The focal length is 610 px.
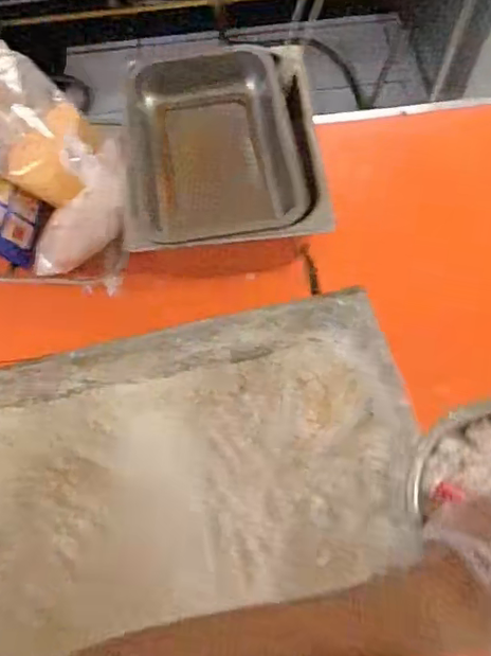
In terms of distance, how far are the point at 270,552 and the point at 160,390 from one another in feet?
0.772

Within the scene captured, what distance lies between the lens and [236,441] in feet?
2.550

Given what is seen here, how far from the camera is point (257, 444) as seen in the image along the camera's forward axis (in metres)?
0.775

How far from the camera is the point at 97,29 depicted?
1812mm

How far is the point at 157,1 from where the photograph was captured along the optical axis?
5.911ft

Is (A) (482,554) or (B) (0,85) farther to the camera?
(B) (0,85)

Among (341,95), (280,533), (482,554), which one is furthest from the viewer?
(341,95)

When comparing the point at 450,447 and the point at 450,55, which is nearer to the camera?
the point at 450,447

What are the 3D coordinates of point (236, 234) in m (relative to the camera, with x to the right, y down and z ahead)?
(-0.012, -0.121, 0.775)

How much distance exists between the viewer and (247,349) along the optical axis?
78.0cm

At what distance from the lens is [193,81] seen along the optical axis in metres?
0.924

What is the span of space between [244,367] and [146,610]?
0.301 metres

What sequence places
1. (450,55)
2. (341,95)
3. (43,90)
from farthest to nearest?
1. (341,95)
2. (450,55)
3. (43,90)

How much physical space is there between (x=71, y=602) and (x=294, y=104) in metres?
0.682

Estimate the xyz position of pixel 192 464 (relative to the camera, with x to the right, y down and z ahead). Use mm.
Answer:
(-68, 168, 778)

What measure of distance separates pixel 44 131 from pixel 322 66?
5.224 ft

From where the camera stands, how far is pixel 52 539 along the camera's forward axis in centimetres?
74.6

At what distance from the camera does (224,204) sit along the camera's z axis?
0.826 metres

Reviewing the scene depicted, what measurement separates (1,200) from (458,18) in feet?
4.469

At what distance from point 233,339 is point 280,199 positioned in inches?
7.71

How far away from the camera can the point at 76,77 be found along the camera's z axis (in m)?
1.891

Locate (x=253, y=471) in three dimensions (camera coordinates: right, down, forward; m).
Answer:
(0.008, 0.172, 0.764)

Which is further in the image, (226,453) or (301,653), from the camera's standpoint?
(226,453)
